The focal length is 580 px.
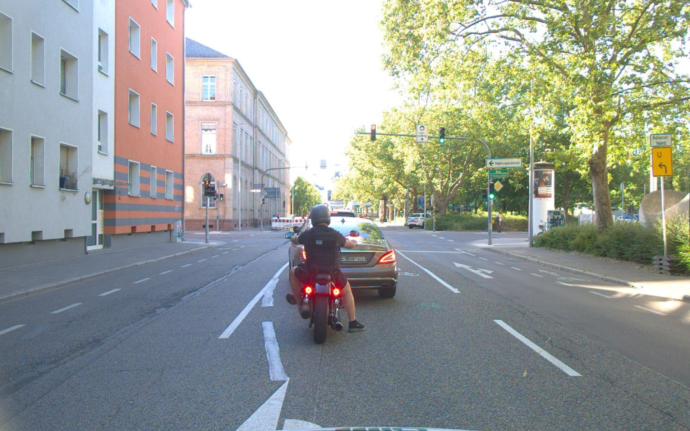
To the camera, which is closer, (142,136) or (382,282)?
(382,282)

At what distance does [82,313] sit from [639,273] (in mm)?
13144

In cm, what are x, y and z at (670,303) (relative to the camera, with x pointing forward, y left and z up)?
(1067, -588, -161)

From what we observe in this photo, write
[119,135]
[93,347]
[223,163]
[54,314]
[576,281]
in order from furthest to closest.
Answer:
[223,163]
[119,135]
[576,281]
[54,314]
[93,347]

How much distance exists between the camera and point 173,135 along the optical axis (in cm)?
2948

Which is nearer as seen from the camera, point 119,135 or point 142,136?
point 119,135

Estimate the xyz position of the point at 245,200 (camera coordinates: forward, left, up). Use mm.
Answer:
(55079, 9961, 1035)

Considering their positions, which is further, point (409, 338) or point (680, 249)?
point (680, 249)

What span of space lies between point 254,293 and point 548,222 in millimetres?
19409

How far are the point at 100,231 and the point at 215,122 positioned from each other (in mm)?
27894

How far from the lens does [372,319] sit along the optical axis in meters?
8.37

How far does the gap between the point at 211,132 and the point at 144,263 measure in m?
37.6

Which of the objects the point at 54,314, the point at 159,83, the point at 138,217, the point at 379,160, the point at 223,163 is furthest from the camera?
the point at 379,160

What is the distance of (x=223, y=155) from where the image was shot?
47971 millimetres

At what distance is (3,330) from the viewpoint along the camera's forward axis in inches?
313

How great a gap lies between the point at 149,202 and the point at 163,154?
300 cm

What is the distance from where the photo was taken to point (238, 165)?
51.3 m

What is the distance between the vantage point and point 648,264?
16.8m

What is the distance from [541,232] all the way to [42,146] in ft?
66.1

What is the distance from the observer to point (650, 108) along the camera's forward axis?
2066 centimetres

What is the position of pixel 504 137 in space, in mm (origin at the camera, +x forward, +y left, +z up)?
(50677, -13424, 6260)

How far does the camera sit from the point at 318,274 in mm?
7059

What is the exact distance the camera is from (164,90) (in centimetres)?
2778
